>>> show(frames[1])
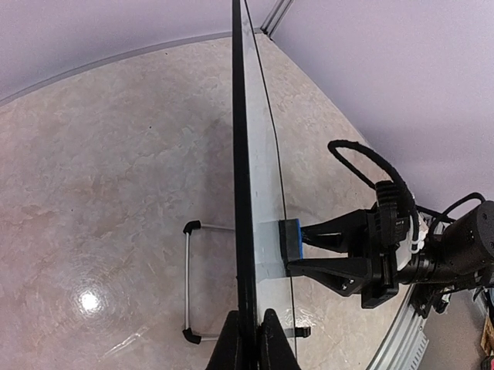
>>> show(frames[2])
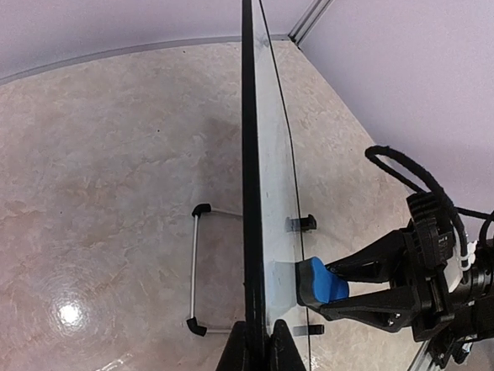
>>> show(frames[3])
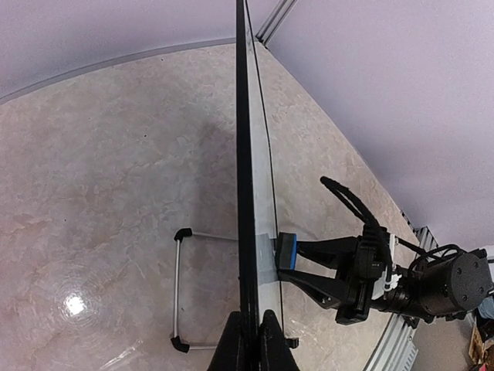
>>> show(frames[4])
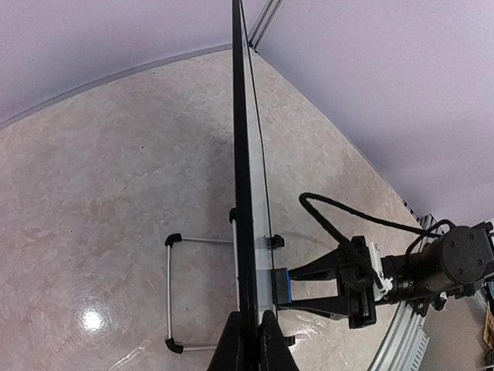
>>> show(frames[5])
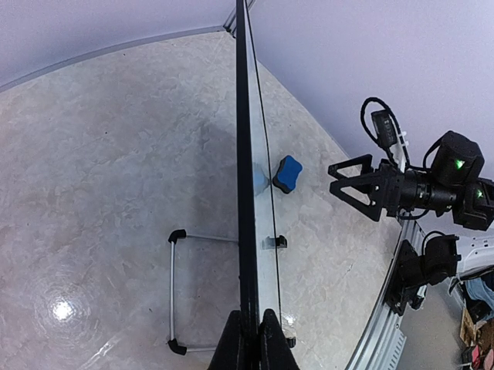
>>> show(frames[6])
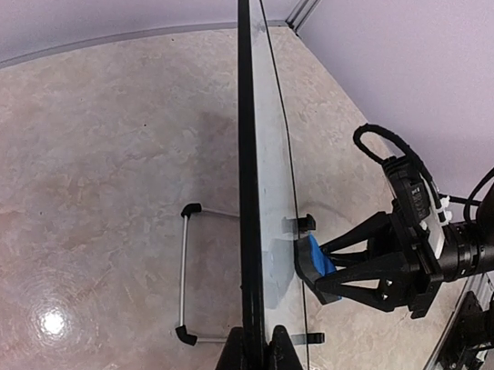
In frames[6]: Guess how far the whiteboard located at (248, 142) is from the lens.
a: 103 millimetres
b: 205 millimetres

a: 103 millimetres

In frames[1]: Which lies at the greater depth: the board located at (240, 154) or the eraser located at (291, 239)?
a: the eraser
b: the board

a: the eraser

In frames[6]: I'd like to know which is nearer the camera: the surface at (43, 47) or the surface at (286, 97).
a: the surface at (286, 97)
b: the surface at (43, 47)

b: the surface at (43, 47)

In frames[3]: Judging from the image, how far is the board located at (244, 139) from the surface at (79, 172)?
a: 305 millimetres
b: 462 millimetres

a: 305 millimetres

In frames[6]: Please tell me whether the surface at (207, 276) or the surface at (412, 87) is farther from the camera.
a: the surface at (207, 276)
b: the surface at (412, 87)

b: the surface at (412, 87)

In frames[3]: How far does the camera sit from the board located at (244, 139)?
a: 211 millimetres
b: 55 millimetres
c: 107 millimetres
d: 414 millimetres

c: 107 millimetres

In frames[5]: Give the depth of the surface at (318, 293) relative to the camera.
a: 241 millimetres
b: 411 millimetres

b: 411 millimetres

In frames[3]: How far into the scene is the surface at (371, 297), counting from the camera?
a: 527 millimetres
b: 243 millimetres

b: 243 millimetres

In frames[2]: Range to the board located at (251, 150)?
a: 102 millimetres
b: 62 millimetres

a: 102 millimetres

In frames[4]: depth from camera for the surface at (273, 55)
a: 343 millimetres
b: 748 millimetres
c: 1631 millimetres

b: 748 millimetres

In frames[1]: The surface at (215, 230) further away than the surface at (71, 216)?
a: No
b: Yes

b: Yes

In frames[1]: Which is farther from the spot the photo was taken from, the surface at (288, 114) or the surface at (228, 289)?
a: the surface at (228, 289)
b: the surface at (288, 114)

b: the surface at (288, 114)

